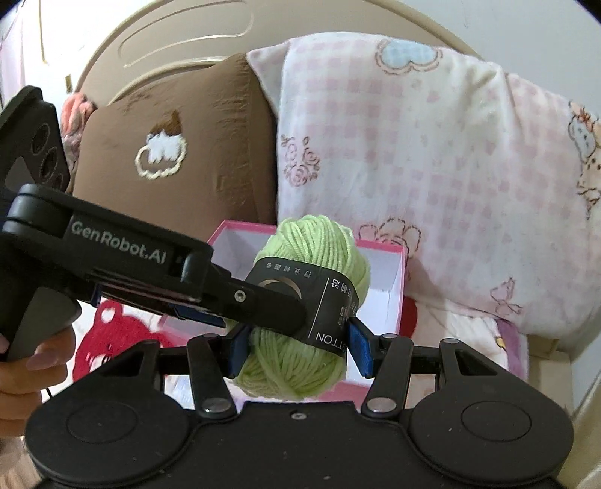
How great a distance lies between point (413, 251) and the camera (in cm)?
39.4

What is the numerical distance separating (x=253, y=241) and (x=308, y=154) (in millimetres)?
168

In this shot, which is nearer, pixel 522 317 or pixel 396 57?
pixel 396 57

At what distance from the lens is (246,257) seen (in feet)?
1.60

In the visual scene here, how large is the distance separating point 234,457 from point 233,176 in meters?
0.42

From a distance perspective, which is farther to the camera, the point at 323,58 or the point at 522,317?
the point at 522,317

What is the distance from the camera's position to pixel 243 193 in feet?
1.43

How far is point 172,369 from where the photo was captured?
3.31 inches

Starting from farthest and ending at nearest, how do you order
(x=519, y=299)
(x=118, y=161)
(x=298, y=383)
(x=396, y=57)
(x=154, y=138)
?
(x=118, y=161) → (x=154, y=138) → (x=519, y=299) → (x=396, y=57) → (x=298, y=383)

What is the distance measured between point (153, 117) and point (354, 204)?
15.95 inches

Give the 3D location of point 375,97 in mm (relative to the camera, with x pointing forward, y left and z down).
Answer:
(291, -92, -198)

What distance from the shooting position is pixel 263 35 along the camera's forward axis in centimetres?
35.4

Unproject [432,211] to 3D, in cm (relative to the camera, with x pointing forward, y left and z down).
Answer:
(35.1, -18.2, -6.7)

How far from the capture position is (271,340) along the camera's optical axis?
12.4cm

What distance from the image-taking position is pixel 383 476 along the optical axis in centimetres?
3.7

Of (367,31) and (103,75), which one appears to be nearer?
(367,31)

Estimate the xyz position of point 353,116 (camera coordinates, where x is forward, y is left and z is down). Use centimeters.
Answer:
(31.4, -6.8, -17.9)

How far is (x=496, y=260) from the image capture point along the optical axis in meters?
0.34

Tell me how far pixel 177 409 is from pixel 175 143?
18.23 inches

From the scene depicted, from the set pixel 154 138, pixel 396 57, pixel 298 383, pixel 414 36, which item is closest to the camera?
pixel 298 383

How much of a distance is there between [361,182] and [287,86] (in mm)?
169

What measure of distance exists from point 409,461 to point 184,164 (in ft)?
1.58

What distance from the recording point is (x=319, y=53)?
286mm
